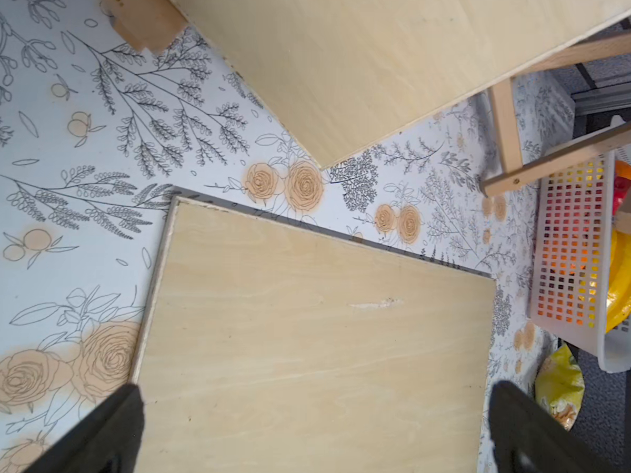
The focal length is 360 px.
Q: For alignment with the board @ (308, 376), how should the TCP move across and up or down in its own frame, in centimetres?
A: It's 0.3 centimetres left and 16.9 centimetres down in the gripper's frame.
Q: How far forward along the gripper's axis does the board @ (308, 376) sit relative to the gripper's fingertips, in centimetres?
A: I'd say 13.6 centimetres.
